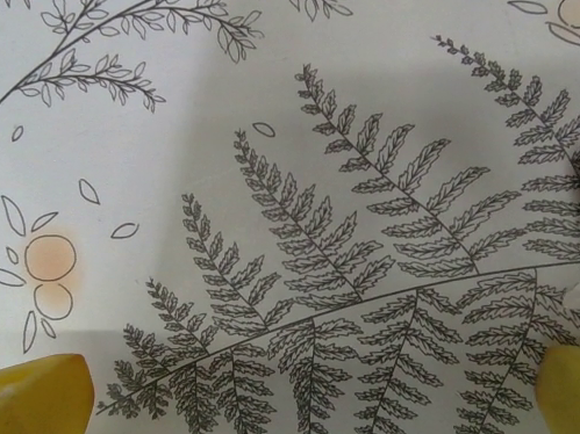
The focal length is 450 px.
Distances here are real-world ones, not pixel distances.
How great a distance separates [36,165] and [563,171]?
0.116 metres

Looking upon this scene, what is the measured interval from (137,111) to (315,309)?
0.193ft

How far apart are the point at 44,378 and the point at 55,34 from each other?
0.075 meters

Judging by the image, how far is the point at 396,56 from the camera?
9.3 cm

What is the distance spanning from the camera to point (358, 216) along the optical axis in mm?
96

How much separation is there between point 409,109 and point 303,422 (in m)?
0.072

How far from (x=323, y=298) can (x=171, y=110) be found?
5.3 centimetres

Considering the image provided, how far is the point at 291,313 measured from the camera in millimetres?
99

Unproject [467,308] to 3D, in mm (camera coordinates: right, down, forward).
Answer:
(37, 19, 94)

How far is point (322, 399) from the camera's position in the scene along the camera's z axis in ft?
0.325

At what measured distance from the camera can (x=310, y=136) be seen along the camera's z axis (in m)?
0.097

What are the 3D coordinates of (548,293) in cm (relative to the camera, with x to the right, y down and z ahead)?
(5.3, 1.6, 9.1)

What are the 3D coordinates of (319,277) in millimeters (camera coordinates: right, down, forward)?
(6, 13, 98)

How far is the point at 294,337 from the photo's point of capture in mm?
99

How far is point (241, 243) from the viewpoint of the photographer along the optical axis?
0.100 meters

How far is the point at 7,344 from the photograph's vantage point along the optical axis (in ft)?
0.359

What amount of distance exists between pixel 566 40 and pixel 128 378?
0.392ft

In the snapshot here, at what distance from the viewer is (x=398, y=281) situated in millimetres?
95
